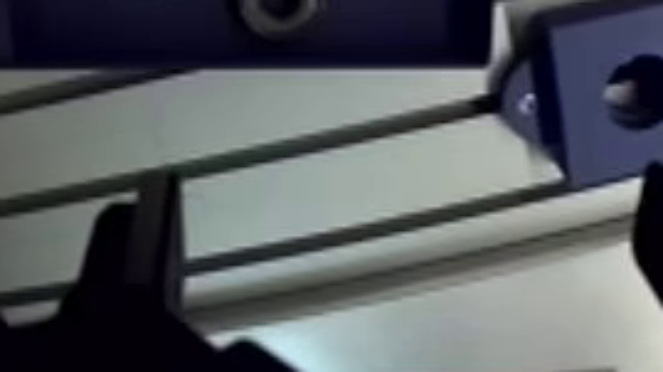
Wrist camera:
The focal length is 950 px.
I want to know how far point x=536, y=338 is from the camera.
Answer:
463 millimetres or so.
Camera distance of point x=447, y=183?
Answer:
About 434 millimetres from the camera.
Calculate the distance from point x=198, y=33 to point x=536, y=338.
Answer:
About 224 millimetres, straight-line.
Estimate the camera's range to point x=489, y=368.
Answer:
Maybe 468 millimetres.
